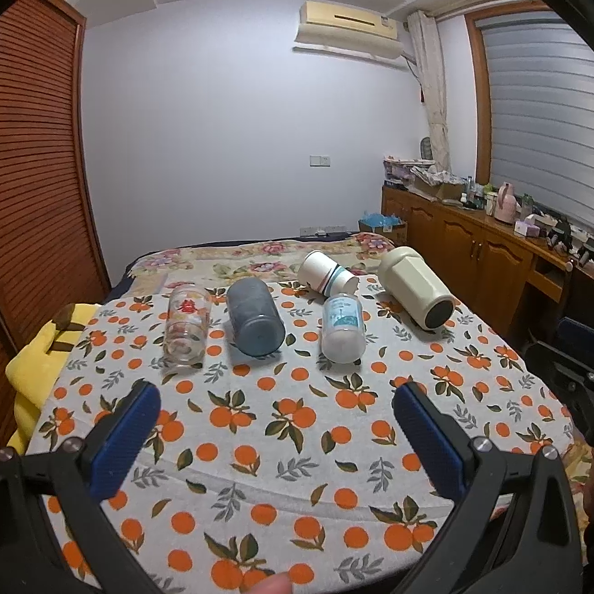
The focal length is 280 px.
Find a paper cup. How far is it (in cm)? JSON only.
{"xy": [330, 279], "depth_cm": 44.5}
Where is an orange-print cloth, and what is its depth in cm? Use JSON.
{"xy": [281, 460], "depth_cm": 23.0}
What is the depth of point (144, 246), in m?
2.13
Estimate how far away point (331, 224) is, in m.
2.35
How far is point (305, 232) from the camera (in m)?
2.35
